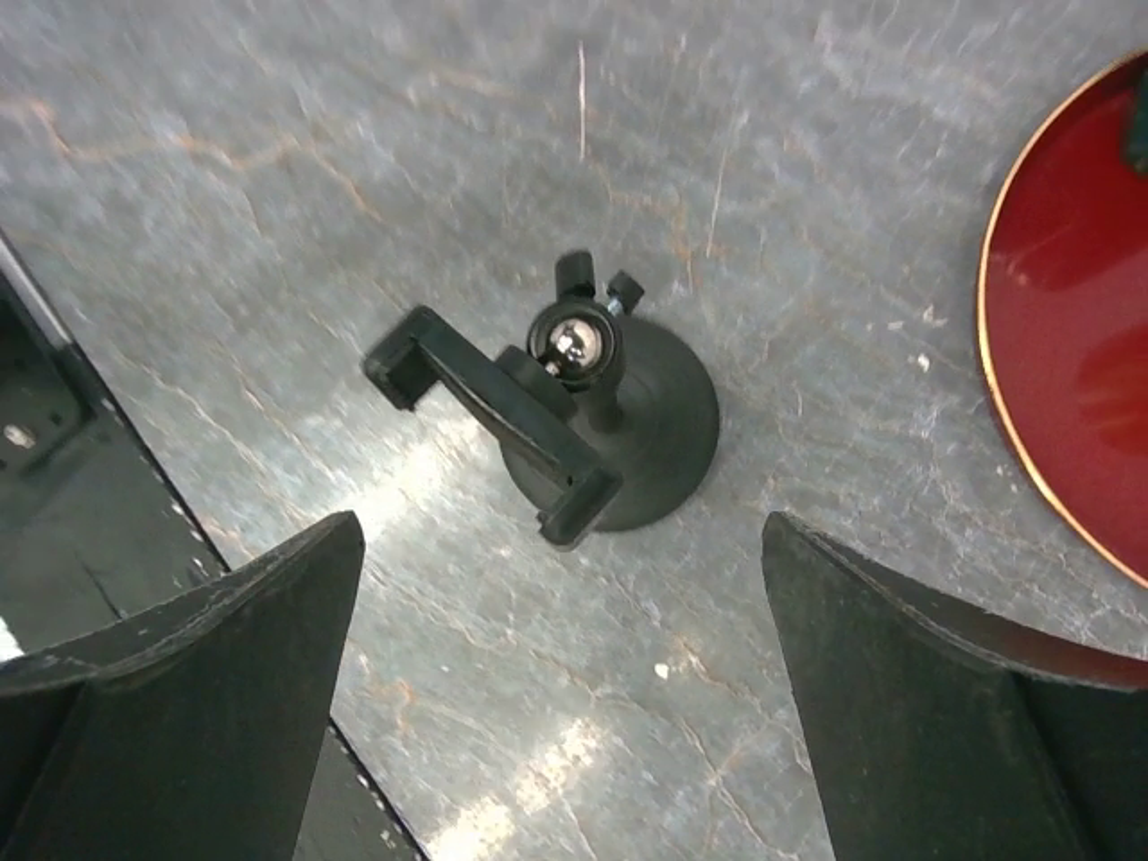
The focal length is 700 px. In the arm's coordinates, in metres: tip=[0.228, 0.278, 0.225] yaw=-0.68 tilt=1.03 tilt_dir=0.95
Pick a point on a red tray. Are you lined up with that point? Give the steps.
Red tray: at (1062, 291)
Spot straight below the gripper: (572, 532)
Error right in the image ≈ 0.230 m
Error up in the image ≈ 0.120 m
Image right, in the arm's axes = (cos(yaw), sin(yaw)) = (cos(-0.68), sin(-0.68)) = (0.778, -0.629)
Image up, in the arm's axes = (-sin(yaw), cos(yaw)) = (0.629, 0.778)
Move = error right · image right + error up · image up = 0.230 · (0.778, -0.629) + 0.120 · (0.629, 0.778) = (0.254, -0.051) m
Goal = tip + move = (0.228, 0.278) + (0.254, -0.051) = (0.482, 0.227) m
Length of the move = √(0.254² + (-0.051)²) = 0.259 m
Lined up (within 0.02 m)? 0.259 ≥ 0.02, so no
